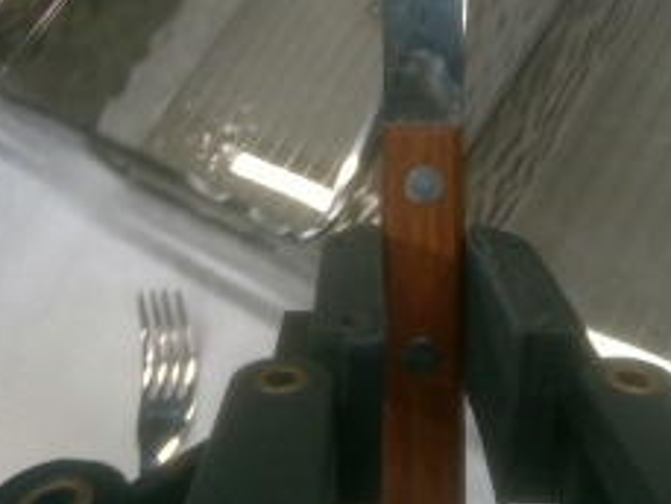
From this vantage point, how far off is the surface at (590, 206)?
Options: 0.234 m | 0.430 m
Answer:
0.234 m
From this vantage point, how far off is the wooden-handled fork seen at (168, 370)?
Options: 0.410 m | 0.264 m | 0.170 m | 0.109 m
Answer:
0.264 m
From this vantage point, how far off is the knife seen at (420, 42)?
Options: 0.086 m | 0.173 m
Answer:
0.086 m
